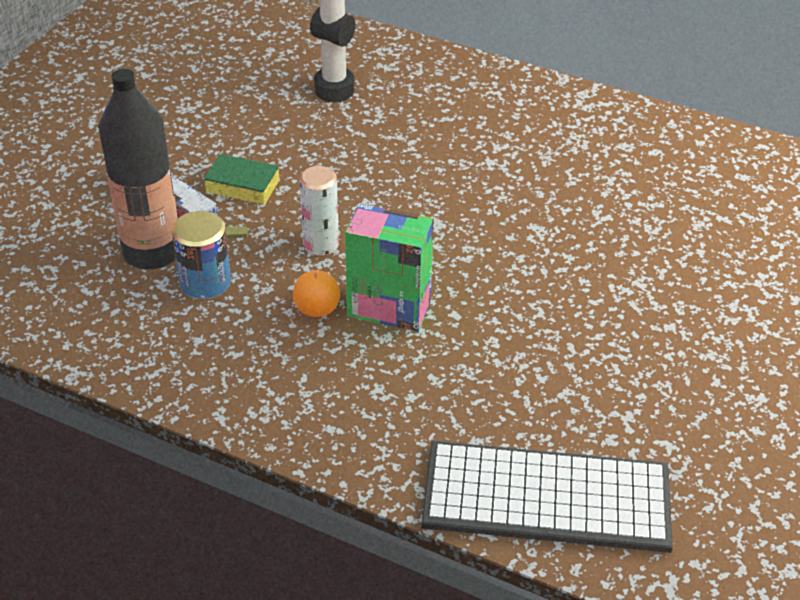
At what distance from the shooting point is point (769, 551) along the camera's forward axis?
1.533 m

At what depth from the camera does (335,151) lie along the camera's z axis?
207.9 cm

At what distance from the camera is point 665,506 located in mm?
1562

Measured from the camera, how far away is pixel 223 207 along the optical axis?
1.976m

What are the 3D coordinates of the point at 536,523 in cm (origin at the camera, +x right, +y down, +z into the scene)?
(16.5, 26.9, 153.8)

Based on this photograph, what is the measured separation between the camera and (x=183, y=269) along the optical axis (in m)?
1.795

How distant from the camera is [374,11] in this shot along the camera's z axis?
3.970 meters

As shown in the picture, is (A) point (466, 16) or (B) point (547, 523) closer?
(B) point (547, 523)

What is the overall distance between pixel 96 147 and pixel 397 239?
0.651 metres

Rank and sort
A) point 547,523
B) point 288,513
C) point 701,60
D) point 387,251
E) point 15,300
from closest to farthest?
point 288,513, point 547,523, point 387,251, point 15,300, point 701,60

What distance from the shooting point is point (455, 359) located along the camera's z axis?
175.2 centimetres

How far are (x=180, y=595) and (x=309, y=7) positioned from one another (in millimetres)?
1282

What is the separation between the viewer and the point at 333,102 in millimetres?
2173

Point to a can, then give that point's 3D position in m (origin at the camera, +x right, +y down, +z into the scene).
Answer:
(201, 254), at (-0.275, -0.063, 1.765)

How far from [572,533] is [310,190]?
61.5cm

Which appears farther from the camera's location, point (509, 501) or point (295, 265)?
point (295, 265)

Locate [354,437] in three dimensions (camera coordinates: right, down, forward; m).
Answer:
(-0.059, 0.178, 1.652)

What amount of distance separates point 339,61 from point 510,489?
87.6 centimetres

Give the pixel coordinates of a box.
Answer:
(389,266)
